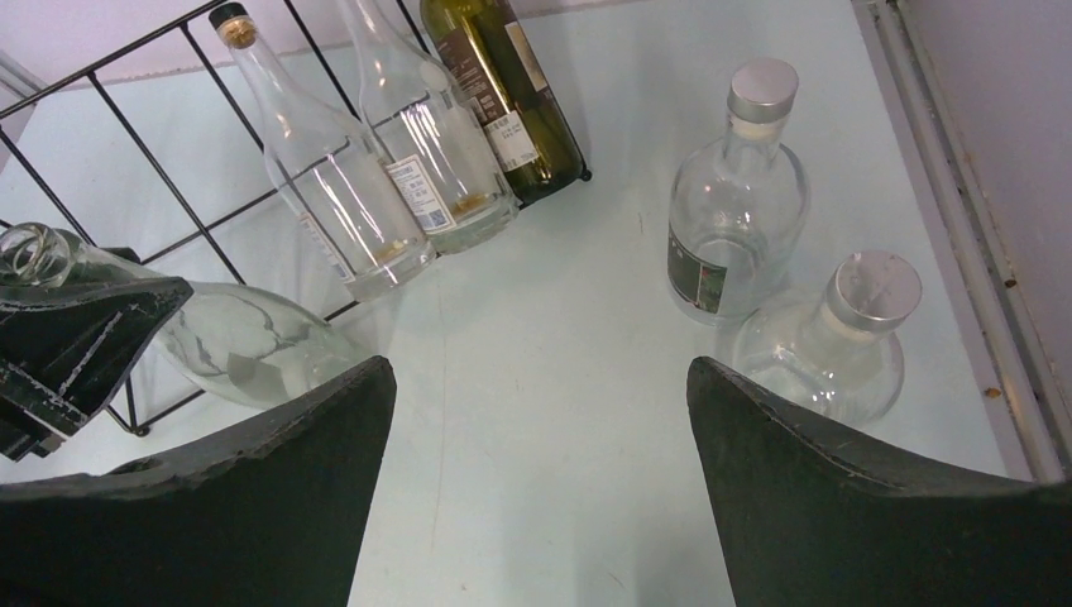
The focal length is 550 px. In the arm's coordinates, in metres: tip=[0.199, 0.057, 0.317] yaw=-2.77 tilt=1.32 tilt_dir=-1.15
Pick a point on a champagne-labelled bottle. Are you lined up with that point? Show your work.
Champagne-labelled bottle: pixel (336, 189)
Going straight down, the gripper lands at: (620, 490)
Offset right in the image ≈ -0.210 m
Offset up in the image ≈ 0.229 m
Image right, in the arm's axes = (cos(yaw), sin(yaw)) = (cos(-2.77), sin(-2.77)) = (-0.932, -0.363)
Image up, in the arm's axes = (-sin(yaw), cos(yaw)) = (0.363, -0.932)
Move = offset right · image right + offset up · image up = -0.210 · (-0.932, -0.363) + 0.229 · (0.363, -0.932) = (0.279, -0.137) m
New position = tip + move = (0.199, 0.057) + (0.279, -0.137) = (0.478, -0.080) m
Length of the move = √(0.279² + (-0.137)²) = 0.311 m
Lined up (within 0.02 m)? 0.311 ≥ 0.02, so no
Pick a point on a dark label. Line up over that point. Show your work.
Dark label: pixel (698, 278)
Going straight down, the gripper lands at: (620, 490)
Offset right in the image ≈ 0.071 m
Offset up in the image ≈ 0.139 m
Image right, in the arm's axes = (cos(yaw), sin(yaw)) = (cos(-2.77), sin(-2.77)) = (-0.932, -0.363)
Image up, in the arm's axes = (-sin(yaw), cos(yaw)) = (0.363, -0.932)
Move = offset right · image right + offset up · image up = 0.071 · (-0.932, -0.363) + 0.139 · (0.363, -0.932) = (-0.016, -0.155) m
New position = tip + move = (0.199, 0.057) + (-0.016, -0.155) = (0.183, -0.098) m
Length of the move = √((-0.016)² + (-0.155)²) = 0.156 m
Lined up before the move (within 0.02 m)? 0.156 ≥ 0.02, so no
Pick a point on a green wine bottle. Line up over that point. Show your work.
Green wine bottle: pixel (474, 28)
Going straight down, the gripper lands at: (620, 490)
Offset right in the image ≈ -0.088 m
Offset up in the image ≈ 0.353 m
Image right, in the arm's axes = (cos(yaw), sin(yaw)) = (cos(-2.77), sin(-2.77)) = (-0.932, -0.363)
Image up, in the arm's axes = (-sin(yaw), cos(yaw)) = (0.363, -0.932)
Move = offset right · image right + offset up · image up = -0.088 · (-0.932, -0.363) + 0.353 · (0.363, -0.932) = (0.210, -0.297) m
New position = tip + move = (0.199, 0.057) + (0.210, -0.297) = (0.409, -0.240) m
Length of the move = √(0.210² + (-0.297)²) = 0.364 m
Lined up before the move (within 0.02 m)? 0.364 ≥ 0.02, so no
